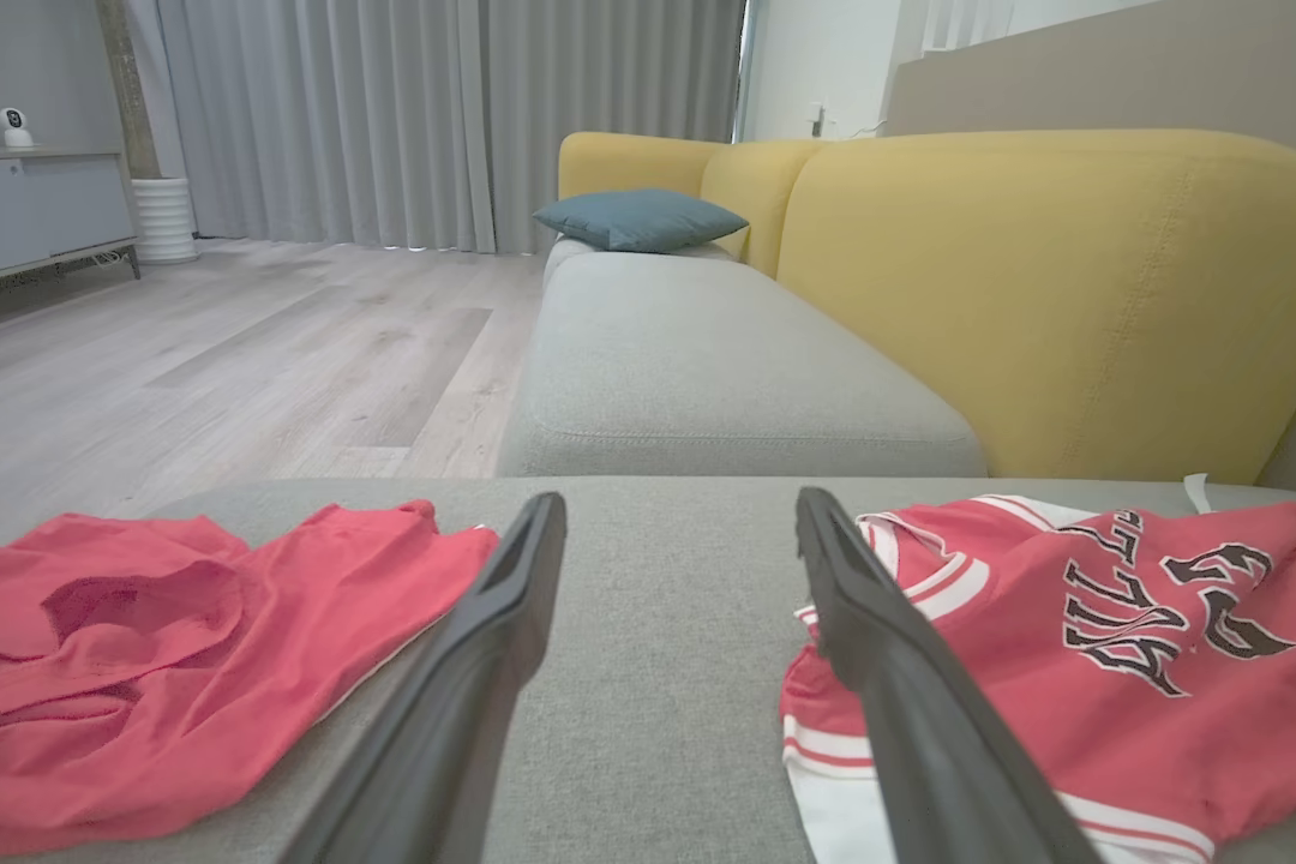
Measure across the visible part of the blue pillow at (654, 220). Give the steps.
Real size ≈ 63.3 cm
Edges: (538, 220), (745, 220)
Apparent size = 745 − 538 = 207 px
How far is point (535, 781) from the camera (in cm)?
21.7
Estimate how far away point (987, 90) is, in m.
1.24
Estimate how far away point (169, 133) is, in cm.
292.1
